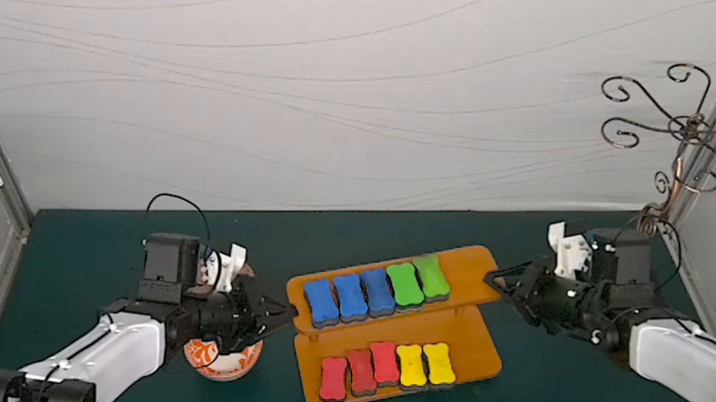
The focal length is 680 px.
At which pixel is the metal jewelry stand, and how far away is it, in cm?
(694, 140), 89.4 cm
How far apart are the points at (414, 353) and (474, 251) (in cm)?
17.6
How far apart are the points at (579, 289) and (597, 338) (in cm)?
10.3
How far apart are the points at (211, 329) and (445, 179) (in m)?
0.58
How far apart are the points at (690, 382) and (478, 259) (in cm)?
40.3
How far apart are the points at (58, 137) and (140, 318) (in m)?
0.57
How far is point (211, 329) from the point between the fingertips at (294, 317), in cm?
13.8
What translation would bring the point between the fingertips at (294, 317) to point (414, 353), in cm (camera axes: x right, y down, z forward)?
17.4, 5.9, 9.1
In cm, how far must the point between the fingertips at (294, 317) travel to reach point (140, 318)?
26.6
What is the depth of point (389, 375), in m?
0.99
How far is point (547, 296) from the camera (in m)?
0.85
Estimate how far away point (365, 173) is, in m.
1.20
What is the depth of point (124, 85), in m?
1.06
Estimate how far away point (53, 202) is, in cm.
122.9
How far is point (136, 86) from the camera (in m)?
1.06
